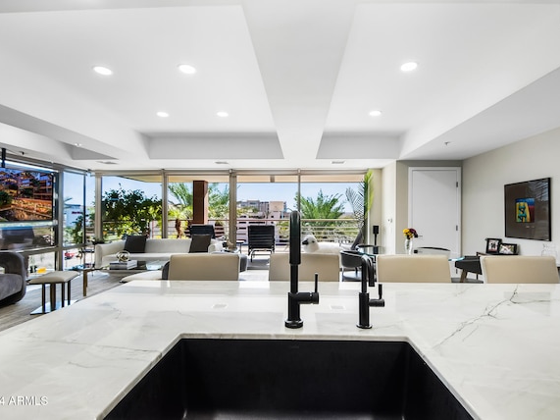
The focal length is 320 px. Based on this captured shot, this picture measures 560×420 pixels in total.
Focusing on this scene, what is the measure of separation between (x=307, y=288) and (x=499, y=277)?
48.9 inches

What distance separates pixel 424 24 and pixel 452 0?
0.73 meters

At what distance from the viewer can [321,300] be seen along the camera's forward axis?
1289mm

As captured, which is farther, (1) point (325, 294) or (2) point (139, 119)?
(2) point (139, 119)

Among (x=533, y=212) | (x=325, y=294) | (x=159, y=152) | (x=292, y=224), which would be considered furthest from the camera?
(x=159, y=152)

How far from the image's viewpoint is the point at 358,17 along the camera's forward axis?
2063 millimetres

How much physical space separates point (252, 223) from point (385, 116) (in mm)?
4227

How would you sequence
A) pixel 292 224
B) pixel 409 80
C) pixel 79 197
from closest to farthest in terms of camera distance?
pixel 292 224 < pixel 409 80 < pixel 79 197

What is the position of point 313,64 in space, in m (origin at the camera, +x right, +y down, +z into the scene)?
(0.23, -0.99, 2.17)

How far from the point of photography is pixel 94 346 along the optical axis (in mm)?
851

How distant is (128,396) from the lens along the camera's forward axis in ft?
2.20

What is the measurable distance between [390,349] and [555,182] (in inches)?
149

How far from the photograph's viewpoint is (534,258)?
191 cm

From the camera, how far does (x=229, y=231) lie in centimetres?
737

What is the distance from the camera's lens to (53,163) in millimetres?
6197

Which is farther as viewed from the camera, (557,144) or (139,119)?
(139,119)

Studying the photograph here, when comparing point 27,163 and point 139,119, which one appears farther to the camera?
point 27,163

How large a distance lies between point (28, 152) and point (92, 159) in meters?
0.89

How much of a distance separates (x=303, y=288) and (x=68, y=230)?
679 centimetres

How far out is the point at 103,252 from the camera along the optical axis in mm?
5998

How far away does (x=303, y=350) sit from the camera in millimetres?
922

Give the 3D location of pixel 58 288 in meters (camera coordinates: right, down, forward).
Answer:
(-3.43, 1.23, 5.07)

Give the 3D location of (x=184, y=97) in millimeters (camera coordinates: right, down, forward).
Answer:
(-1069, -1267, 3634)
